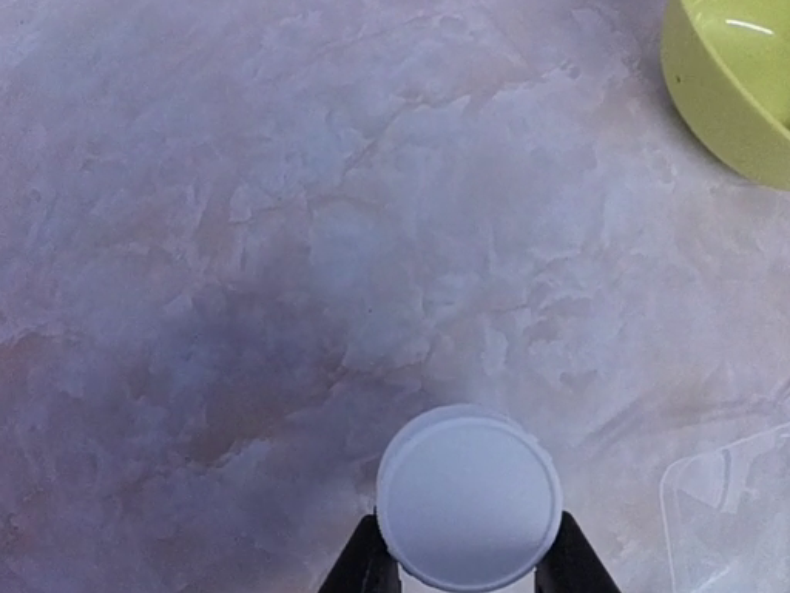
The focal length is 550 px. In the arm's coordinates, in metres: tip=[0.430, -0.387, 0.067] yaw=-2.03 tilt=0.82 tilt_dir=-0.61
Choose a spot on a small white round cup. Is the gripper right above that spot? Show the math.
Small white round cup: at (468, 508)
Spot straight below the gripper: (465, 536)
Error right in the image ~ -0.002 m
Error up in the image ~ 0.007 m
Image right, in the arm's axes = (cos(yaw), sin(yaw)) = (cos(-2.03), sin(-2.03)) = (-0.443, -0.896)
Image up, in the arm's axes = (-sin(yaw), cos(yaw)) = (0.896, -0.443)
Move = error right * image right + error up * image up = -0.002 * (-0.443, -0.896) + 0.007 * (0.896, -0.443) = (0.007, -0.001) m
Goal = tip + move = (0.430, -0.387) + (0.007, -0.001) = (0.437, -0.388) m
Length of the move = sqrt(0.007**2 + (-0.001)**2) = 0.007 m
Lined up (within 0.02 m)? 0.007 < 0.02, so yes
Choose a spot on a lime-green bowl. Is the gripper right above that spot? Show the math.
Lime-green bowl: at (784, 81)
Spot straight below the gripper: (465, 536)
Error right in the image ~ 0.152 m
Error up in the image ~ 0.157 m
Image right, in the arm's axes = (cos(yaw), sin(yaw)) = (cos(-2.03), sin(-2.03)) = (-0.443, -0.896)
Image up, in the arm's axes = (-sin(yaw), cos(yaw)) = (0.896, -0.443)
Move = error right * image right + error up * image up = 0.152 * (-0.443, -0.896) + 0.157 * (0.896, -0.443) = (0.073, -0.206) m
Goal = tip + move = (0.430, -0.387) + (0.073, -0.206) = (0.503, -0.593) m
Length of the move = sqrt(0.073**2 + (-0.206)**2) = 0.219 m
Lined up (within 0.02 m)? 0.219 >= 0.02, so no
